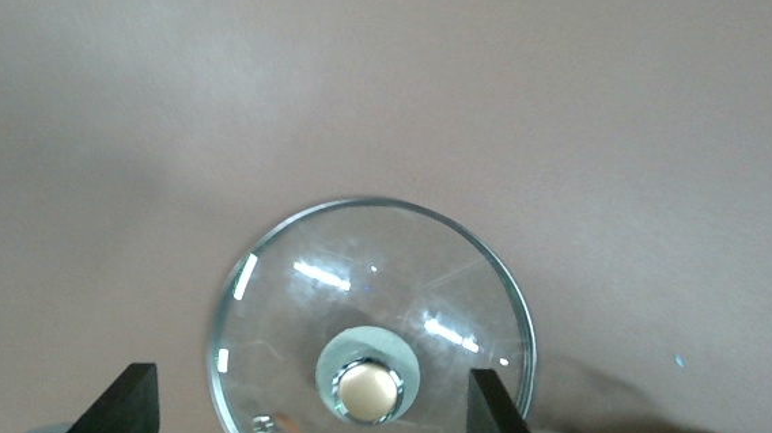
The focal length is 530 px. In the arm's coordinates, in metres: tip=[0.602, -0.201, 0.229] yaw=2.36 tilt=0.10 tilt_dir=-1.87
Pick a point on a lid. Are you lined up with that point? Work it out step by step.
Lid: at (316, 272)
Where the gripper would land: (348, 280)
Gap right in the image ≈ -0.025 m
Gap up in the image ≈ 0.006 m
Image right, in the arm's axes = (cos(yaw), sin(yaw)) = (cos(2.36), sin(2.36)) = (-0.710, 0.704)
Image up, in the arm's axes = (-sin(yaw), cos(yaw)) = (-0.704, -0.710)
Move = gap right · image right + gap up · image up = -0.025 · (-0.710, 0.704) + 0.006 · (-0.704, -0.710) = (0.014, -0.022) m
Target = tip + move = (0.602, -0.201) + (0.014, -0.022) = (0.616, -0.223) m
Length of the move = √(0.014² + (-0.022)²) = 0.026 m
Lined up (within 0.02 m)? 0.026 ≥ 0.02, so no
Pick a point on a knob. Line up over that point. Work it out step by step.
Knob: at (370, 391)
Where the gripper would land: (348, 280)
Gap right in the image ≈ 0.015 m
Gap up in the image ≈ -0.061 m
Image right, in the arm's axes = (cos(yaw), sin(yaw)) = (cos(2.36), sin(2.36)) = (-0.710, 0.704)
Image up, in the arm's axes = (-sin(yaw), cos(yaw)) = (-0.704, -0.710)
Move = gap right · image right + gap up · image up = 0.015 · (-0.710, 0.704) + (-0.061) · (-0.704, -0.710) = (0.032, 0.054) m
Target = tip + move = (0.602, -0.201) + (0.032, 0.054) = (0.634, -0.147) m
Length of the move = √(0.032² + 0.054²) = 0.063 m
Lined up before moving (within 0.02 m)? 0.063 ≥ 0.02, so no
